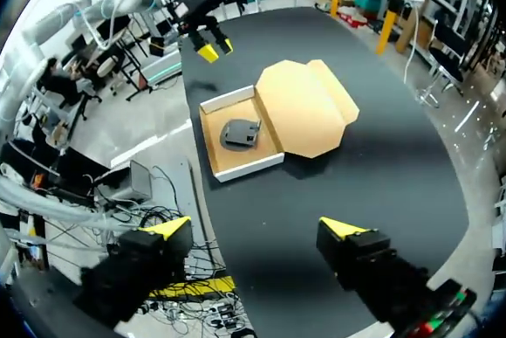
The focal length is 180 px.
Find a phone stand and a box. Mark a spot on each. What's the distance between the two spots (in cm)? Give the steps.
Phone stand: pixel (242, 133), depth ~ 40.8 cm
Box: pixel (306, 105), depth ~ 37.7 cm
Offset across the image ~ 15.3 cm
Depth offset = 40.8 - 37.7 = 3.1 cm
Total distance = sqrt(offset across the image**2 + depth offset**2) = sqrt(15.3**2 + 3.1**2) = 15.6 cm
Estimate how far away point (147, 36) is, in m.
2.354
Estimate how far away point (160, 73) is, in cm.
154.8
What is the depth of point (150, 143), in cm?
139.3
